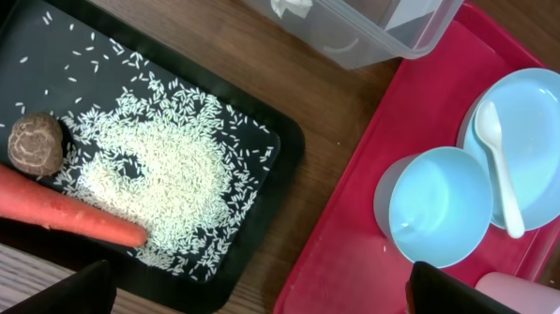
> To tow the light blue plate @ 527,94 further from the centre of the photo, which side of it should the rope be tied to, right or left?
Right
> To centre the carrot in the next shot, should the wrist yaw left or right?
Left
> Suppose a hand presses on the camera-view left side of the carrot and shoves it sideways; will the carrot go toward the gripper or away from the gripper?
Toward the gripper
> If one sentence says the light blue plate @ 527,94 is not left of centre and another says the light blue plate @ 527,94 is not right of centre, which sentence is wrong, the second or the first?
The second
